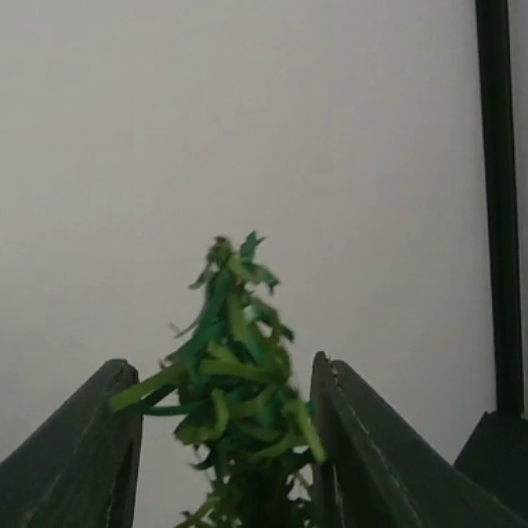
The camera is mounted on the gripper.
Prompt: Determine how far the end effector tips are from the small potted plant at <248, 425>. In inches, please. Answer in a sentence.
Response: Distance is 0.4 inches.

